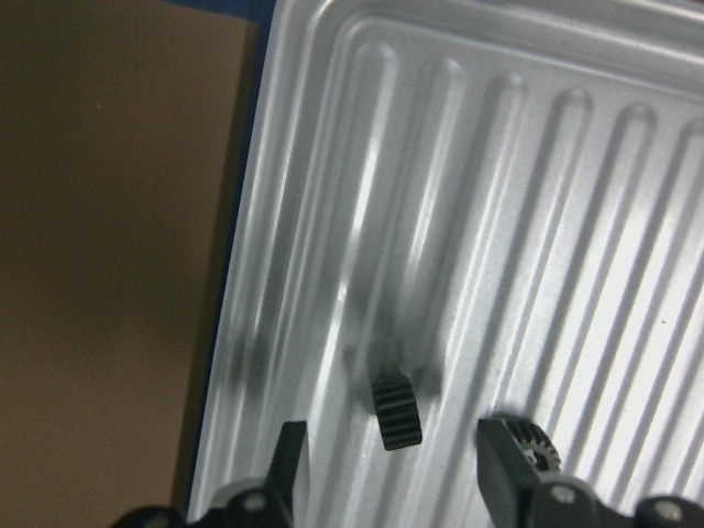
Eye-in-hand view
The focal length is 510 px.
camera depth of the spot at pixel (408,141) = 154mm
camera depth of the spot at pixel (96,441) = 176mm
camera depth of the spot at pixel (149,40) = 149mm
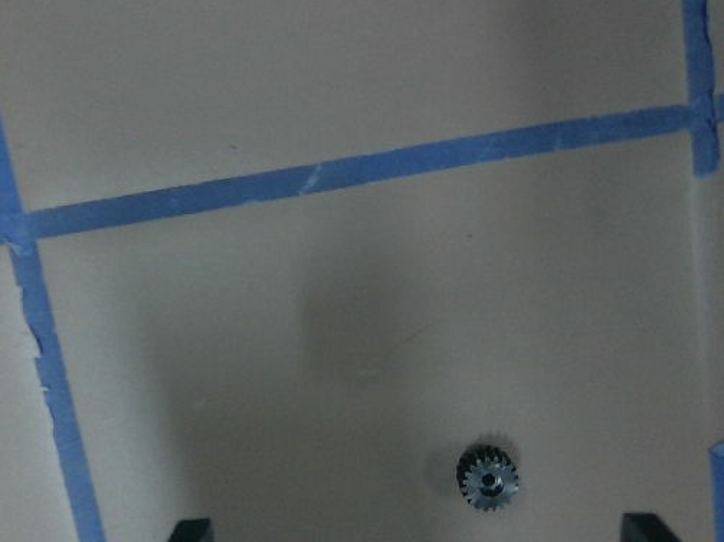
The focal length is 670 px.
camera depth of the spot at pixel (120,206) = 232mm
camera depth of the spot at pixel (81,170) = 230mm
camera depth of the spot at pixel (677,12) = 230mm
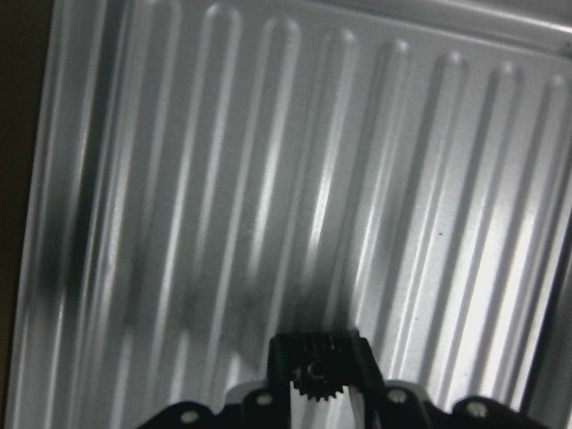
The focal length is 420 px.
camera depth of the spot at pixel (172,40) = 140mm
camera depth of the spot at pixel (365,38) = 143mm
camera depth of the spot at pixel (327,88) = 144mm
